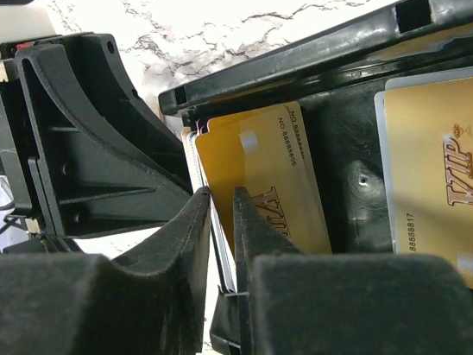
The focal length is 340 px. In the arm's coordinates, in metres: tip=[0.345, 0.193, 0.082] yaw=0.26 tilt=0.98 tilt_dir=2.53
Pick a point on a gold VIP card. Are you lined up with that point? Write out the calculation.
Gold VIP card: at (448, 128)
Going straight down, the gripper lands at: (224, 194)
Error right in the image ~ 0.077 m
Error up in the image ~ 0.031 m
Image right, in the arm's axes = (cos(yaw), sin(yaw)) = (cos(0.26), sin(0.26)) = (0.966, 0.257)
Image up, in the arm's axes = (-sin(yaw), cos(yaw)) = (-0.257, 0.966)
Move = error right * image right + error up * image up = 0.077 * (0.966, 0.257) + 0.031 * (-0.257, 0.966) = (0.066, 0.050) m
New position = tip + move = (0.345, 0.193) + (0.066, 0.050) = (0.411, 0.243) m
Distance to move = sqrt(0.066**2 + 0.050**2) = 0.083 m
Lined up (within 0.02 m)? 0.083 >= 0.02, so no
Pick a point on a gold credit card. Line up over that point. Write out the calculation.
Gold credit card: at (249, 149)
Going straight down, the gripper lands at: (224, 194)
Error right in the image ~ 0.009 m
Error up in the image ~ 0.020 m
Image right, in the arm's axes = (cos(yaw), sin(yaw)) = (cos(0.26), sin(0.26)) = (0.966, 0.257)
Image up, in the arm's axes = (-sin(yaw), cos(yaw)) = (-0.257, 0.966)
Move = error right * image right + error up * image up = 0.009 * (0.966, 0.257) + 0.020 * (-0.257, 0.966) = (0.004, 0.022) m
New position = tip + move = (0.345, 0.193) + (0.004, 0.022) = (0.349, 0.215) m
Distance to move = sqrt(0.004**2 + 0.022**2) = 0.022 m
Already lined up (within 0.02 m)? 0.022 >= 0.02, so no
